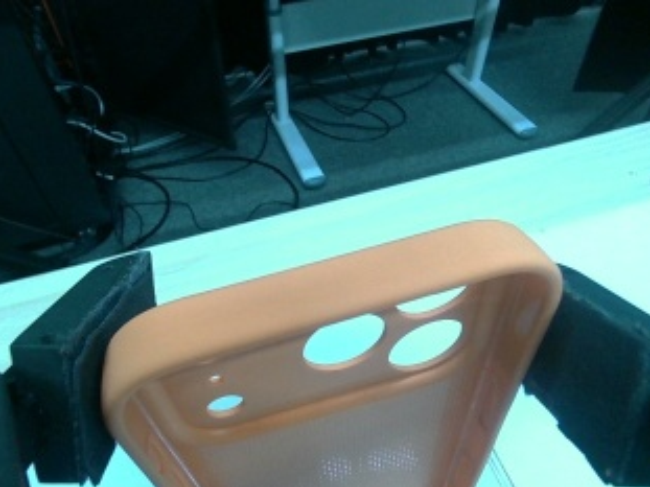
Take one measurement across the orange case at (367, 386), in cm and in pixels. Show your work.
Actual size ~ 7.3 cm
Edge pixels: (127, 451), (541, 340)
Apparent size = sqrt((541 - 127)**2 + (451 - 340)**2) = 429 px
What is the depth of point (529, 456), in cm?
20.6
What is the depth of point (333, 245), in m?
0.331
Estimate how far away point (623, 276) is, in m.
0.269
